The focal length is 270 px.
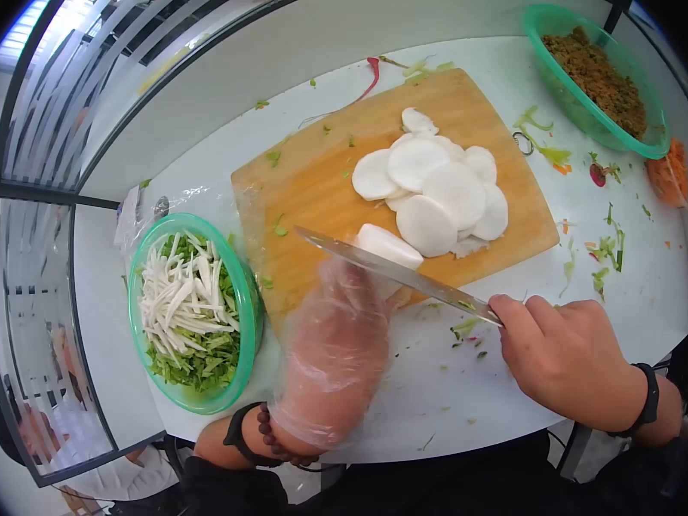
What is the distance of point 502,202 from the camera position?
207 mm

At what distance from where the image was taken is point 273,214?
280 mm

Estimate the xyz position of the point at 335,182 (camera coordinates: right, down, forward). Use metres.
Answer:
(-0.008, -0.076, 0.262)

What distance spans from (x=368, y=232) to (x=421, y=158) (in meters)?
0.08

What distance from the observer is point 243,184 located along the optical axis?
0.30 metres

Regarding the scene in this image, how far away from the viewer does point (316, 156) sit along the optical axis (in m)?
0.27

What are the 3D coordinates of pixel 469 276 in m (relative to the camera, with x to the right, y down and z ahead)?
(0.113, 0.016, 0.219)

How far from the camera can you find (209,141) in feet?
1.13

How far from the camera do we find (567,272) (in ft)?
0.67

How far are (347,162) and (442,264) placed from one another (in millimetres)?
136

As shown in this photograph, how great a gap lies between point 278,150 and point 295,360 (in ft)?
0.76

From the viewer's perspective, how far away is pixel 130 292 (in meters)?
0.28

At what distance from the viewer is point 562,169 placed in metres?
0.21

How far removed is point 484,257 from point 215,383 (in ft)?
1.04

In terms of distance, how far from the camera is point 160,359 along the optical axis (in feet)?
0.81

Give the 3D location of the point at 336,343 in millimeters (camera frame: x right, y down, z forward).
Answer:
(-5, 57, 171)

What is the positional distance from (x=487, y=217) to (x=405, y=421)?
0.727 ft
